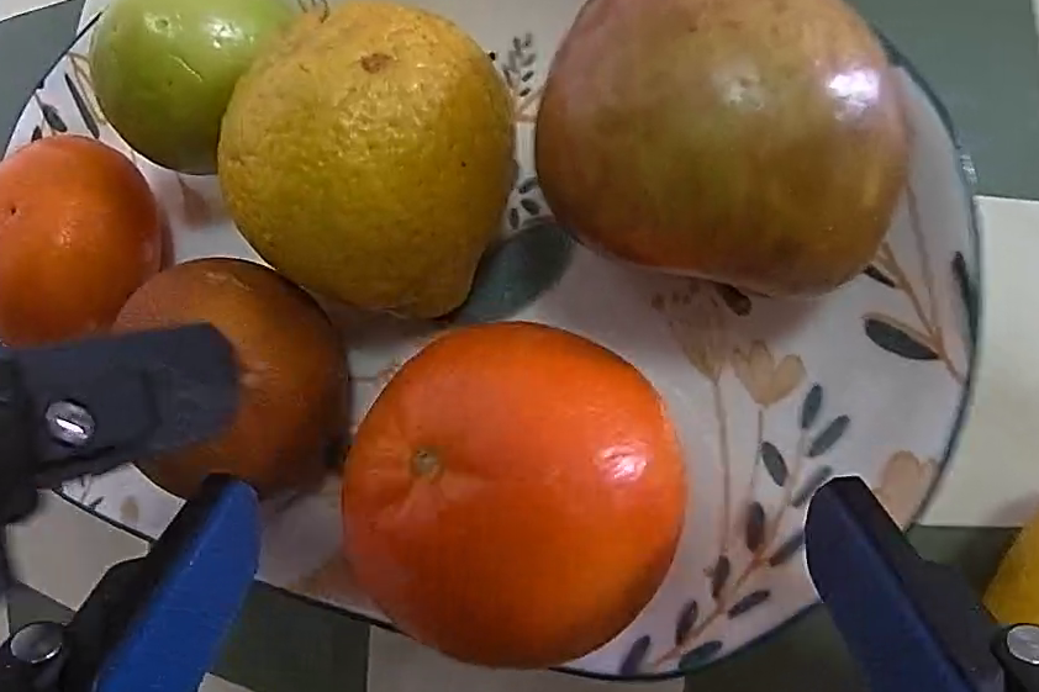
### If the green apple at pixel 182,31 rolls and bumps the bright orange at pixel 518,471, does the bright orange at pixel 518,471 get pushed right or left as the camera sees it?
right

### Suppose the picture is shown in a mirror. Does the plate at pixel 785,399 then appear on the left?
yes

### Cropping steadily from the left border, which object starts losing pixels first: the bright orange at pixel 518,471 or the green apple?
the green apple

